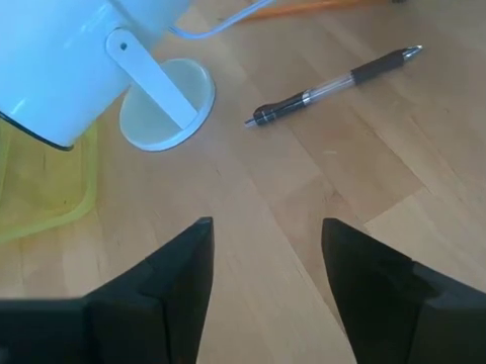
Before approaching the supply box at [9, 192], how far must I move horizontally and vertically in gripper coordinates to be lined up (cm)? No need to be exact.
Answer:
left: 27, down: 9
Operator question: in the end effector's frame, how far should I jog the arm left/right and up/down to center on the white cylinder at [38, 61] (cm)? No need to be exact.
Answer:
left: 13, up: 5
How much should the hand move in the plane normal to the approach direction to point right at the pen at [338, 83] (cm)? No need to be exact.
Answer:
right: 7, up: 4
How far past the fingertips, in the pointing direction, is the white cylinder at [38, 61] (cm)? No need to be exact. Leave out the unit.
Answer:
11
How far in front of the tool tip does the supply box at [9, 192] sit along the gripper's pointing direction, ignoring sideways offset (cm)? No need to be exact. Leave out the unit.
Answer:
24
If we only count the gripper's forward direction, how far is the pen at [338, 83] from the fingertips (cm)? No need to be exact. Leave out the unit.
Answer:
18
